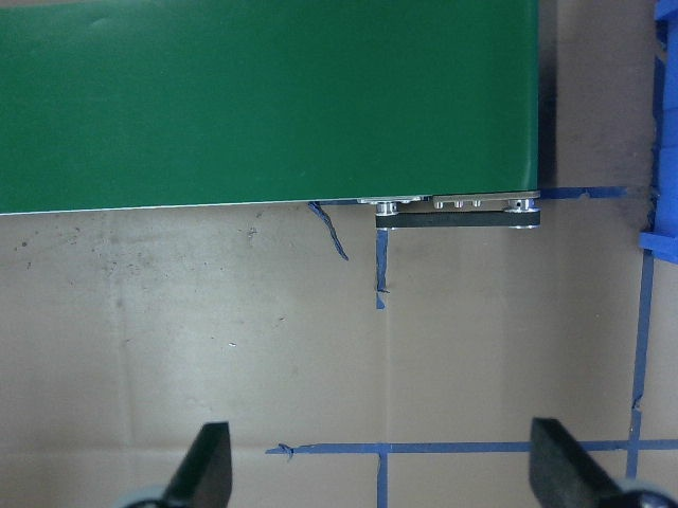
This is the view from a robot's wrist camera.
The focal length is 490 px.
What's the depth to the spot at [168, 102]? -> 0.360 m
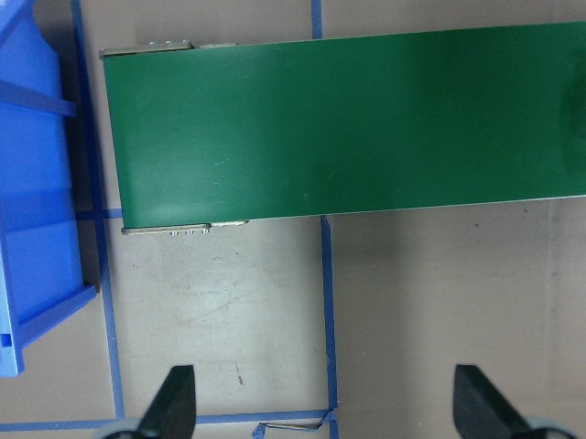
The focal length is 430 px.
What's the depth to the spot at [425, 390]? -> 0.490 m
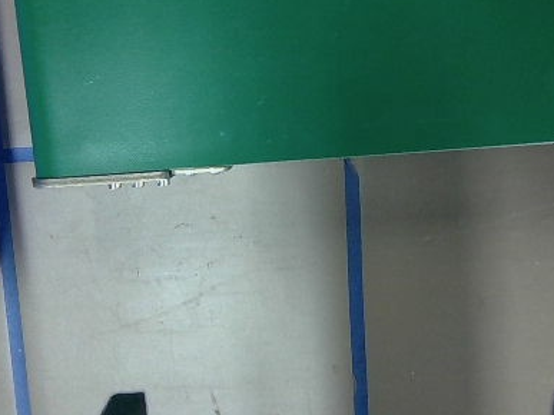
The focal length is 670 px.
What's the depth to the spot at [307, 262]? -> 0.472 m
